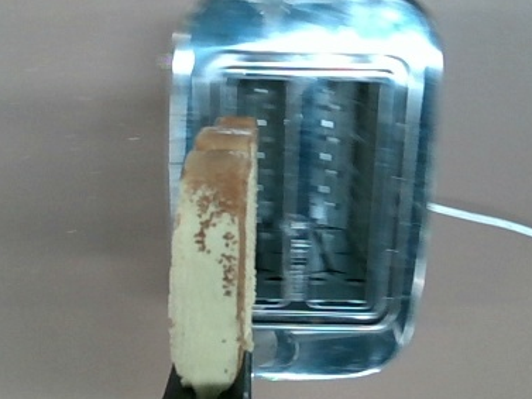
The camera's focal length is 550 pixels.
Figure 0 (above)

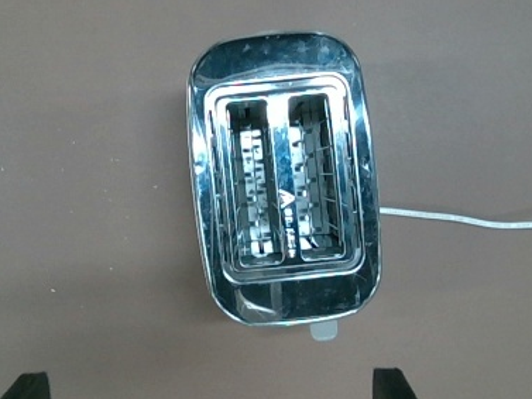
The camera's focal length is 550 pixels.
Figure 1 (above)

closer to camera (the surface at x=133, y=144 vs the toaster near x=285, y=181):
the toaster near x=285, y=181
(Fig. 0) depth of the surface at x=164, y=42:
0.470 metres
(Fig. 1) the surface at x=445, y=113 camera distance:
0.643 metres
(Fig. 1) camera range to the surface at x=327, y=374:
0.656 metres
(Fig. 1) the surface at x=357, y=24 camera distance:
0.636 metres
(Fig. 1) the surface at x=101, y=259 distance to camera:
0.642 metres
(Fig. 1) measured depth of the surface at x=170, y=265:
0.644 metres
